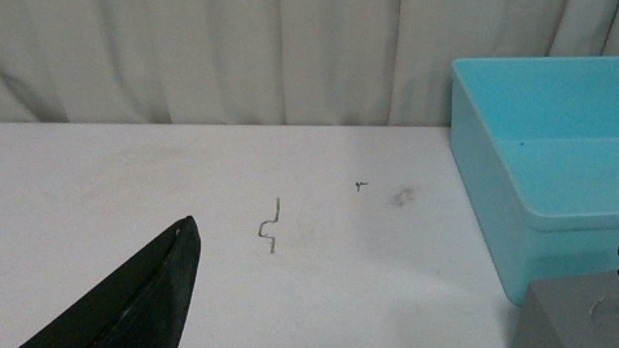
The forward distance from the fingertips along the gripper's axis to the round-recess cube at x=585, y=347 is 9.8 cm.
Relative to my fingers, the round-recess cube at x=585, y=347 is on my right.
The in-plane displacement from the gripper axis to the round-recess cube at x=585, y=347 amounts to 11.7 cm right and 17.6 cm down.
